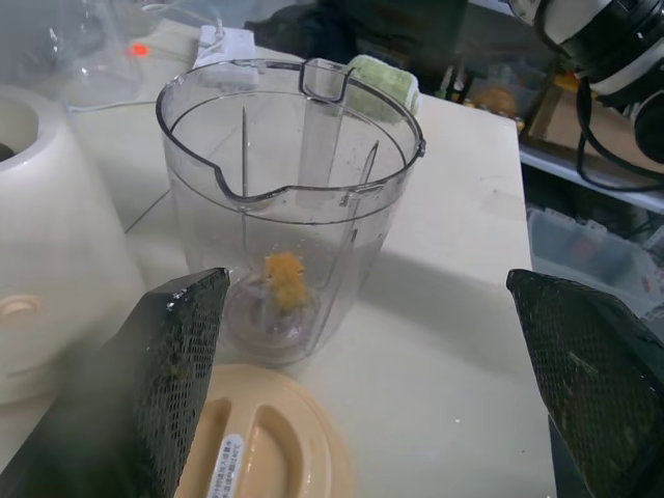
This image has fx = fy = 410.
**Please tell me the depth of the spot at pixel (390,338) as seen from the camera. Reply in plain English.**
The camera depth at the spot at pixel (390,338) is 13.0 in.

**For this image, determine the depth of the spot at pixel (551,391). Reply in plain English.**
Measured from the camera, the spot at pixel (551,391) is 3.2 in away.

**Which would the camera see as farther away: the spot at pixel (253,47) or the spot at pixel (172,162)? Reply in plain English.**
Seen from the camera, of the spot at pixel (253,47) and the spot at pixel (172,162) the further one is the spot at pixel (253,47).

**From where the camera is, is the spot at pixel (191,80) the more distant one compared to the spot at pixel (358,212)? Write 1 for yes and 0 for no.**
1

**Tell me the distance between the camera and the spot at pixel (358,198). Reply in plain English.**
From where the picture was taken, the spot at pixel (358,198) is about 6.7 in away.

